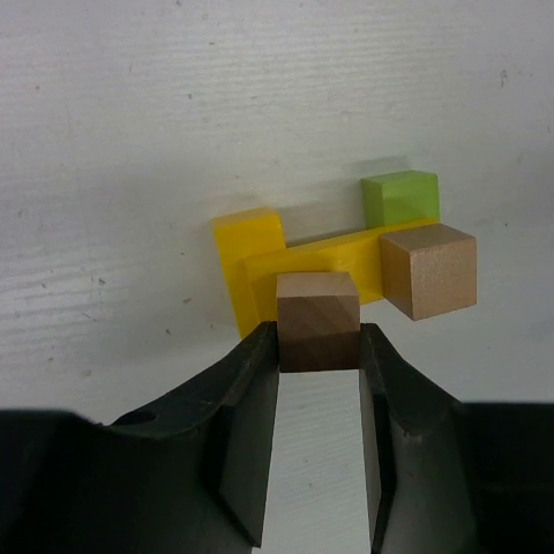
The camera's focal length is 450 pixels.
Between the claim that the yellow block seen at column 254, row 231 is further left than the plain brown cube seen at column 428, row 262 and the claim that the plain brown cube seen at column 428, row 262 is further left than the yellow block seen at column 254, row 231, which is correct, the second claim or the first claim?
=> the first claim
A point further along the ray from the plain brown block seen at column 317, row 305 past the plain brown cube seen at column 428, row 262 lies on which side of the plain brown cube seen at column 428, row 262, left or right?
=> right
